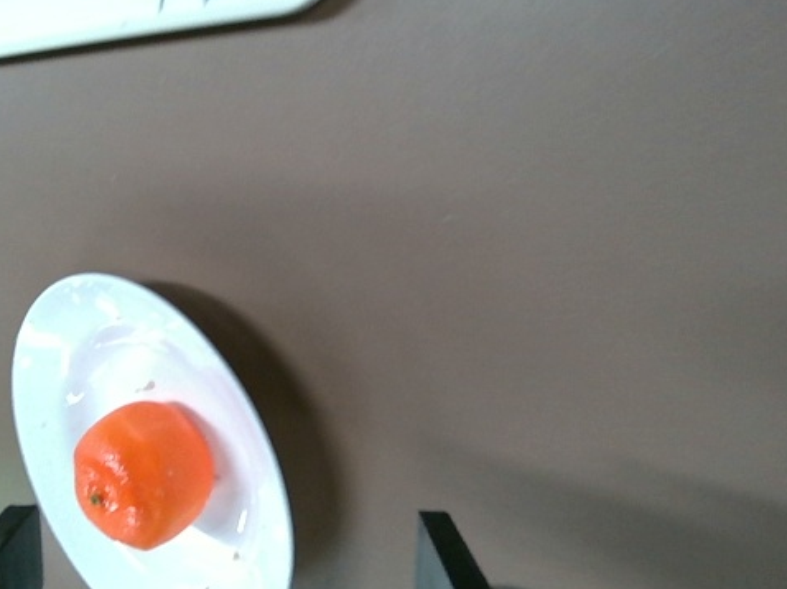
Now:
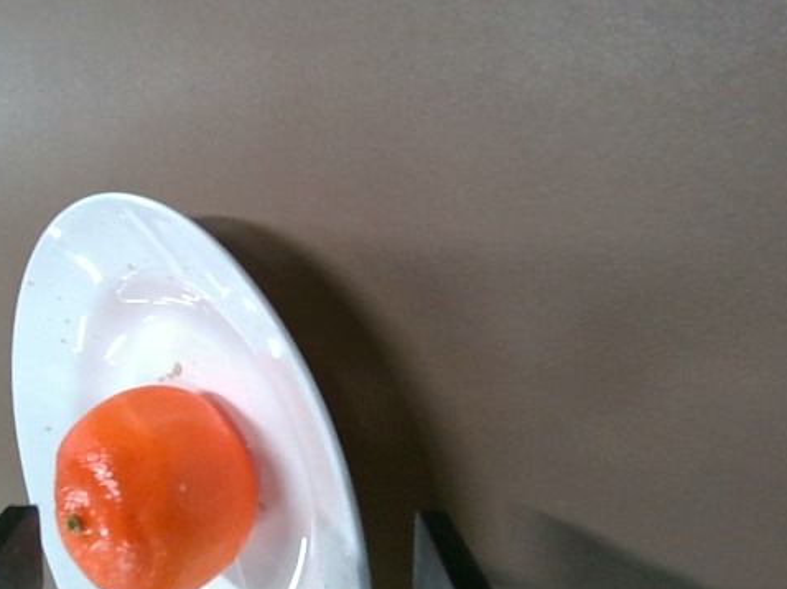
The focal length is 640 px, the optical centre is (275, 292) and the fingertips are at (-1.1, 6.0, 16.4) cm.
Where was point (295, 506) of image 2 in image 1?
[239, 475]
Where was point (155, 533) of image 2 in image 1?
[153, 502]
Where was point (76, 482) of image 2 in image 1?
[95, 473]
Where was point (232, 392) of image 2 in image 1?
[193, 403]
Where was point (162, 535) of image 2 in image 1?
[157, 503]
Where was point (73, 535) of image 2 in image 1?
[95, 507]
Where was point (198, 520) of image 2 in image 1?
[180, 492]
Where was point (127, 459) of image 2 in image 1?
[132, 457]
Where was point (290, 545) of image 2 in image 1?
[237, 500]
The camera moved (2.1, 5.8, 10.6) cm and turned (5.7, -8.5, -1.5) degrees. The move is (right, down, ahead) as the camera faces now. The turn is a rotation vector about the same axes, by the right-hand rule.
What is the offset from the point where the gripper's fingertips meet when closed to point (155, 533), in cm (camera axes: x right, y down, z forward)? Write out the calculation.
Match in image 1: (153, 502)
Lens distortion: small
Without the rotation = (153, 502) rotated by (-5.7, 8.5, 1.5) degrees = (240, 569)
Parallax in x = 240 - 155 = 85 px
Pixels from centre = 240 - 275 = -35 px
Depth = (focal length * move right - pixels from centre * move ahead) / parallax = (640 * 2.1 - (-35) * 10.6) / 85 = (1344 - (-371)) / 85 = 1715 / 85 = 20.2 cm
Right of the camera = (x - centre x) * depth / focal length = (155 - 275) * 20.2 / 640 = -3.8 cm
Down from the camera = (y - centre y) * depth / focal length = (533 - 292) * 20.2 / 640 = 7.6 cm
From the fingertips = (right, down, depth) - fingertips = (-3.8, 7.6, 20.2) - (-1.1, 6.0, 16.4) = (-2.7, 1.6, 3.8) cm
Is that point where the fingertips would close? no
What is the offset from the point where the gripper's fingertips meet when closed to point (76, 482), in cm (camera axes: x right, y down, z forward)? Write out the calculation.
Match in image 1: (95, 473)
Lens distortion: small
Without the rotation = (95, 473) rotated by (-5.7, 8.5, 1.5) degrees = (184, 534)
Parallax in x = 184 - 76 = 108 px
Pixels from centre = 184 - 275 = -91 px
Depth = (focal length * move right - pixels from centre * move ahead) / parallax = (640 * 2.1 - (-91) * 10.6) / 108 = (1344 - (-964.6)) / 108 = 2308.6 / 108 = 21.4 cm
Right of the camera = (x - centre x) * depth / focal length = (76 - 275) * 21.4 / 640 = -6.7 cm
Down from the camera = (y - centre y) * depth / focal length = (482 - 292) * 21.4 / 640 = 6.4 cm
From the fingertips = (right, down, depth) - fingertips = (-6.7, 6.4, 21.4) - (-1.1, 6.0, 16.4) = (-5.6, 0.4, 5.0) cm
Is that point where the fingertips would close? no
